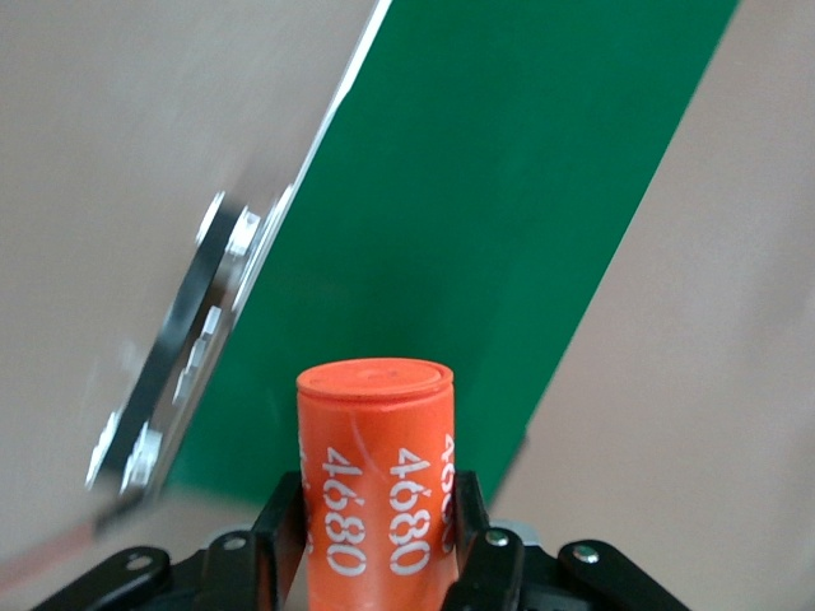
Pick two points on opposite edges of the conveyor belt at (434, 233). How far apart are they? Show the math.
True size ≈ 14.4 cm
Opposite edges: (308, 171), (586, 308)
Size in pixels = √((586 − 308)² + (308 − 171)²) = 310 px
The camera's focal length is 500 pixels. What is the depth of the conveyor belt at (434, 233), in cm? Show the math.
Distance = focal length × true size / size in pixels = 500 × 14.4 / 310 = 23.2 cm
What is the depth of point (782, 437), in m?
0.42
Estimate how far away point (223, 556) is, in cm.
11.0
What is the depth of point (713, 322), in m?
0.37
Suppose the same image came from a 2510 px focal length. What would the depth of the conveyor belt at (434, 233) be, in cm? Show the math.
Distance = focal length × true size / size in pixels = 2510 × 14.4 / 310 = 116.6 cm
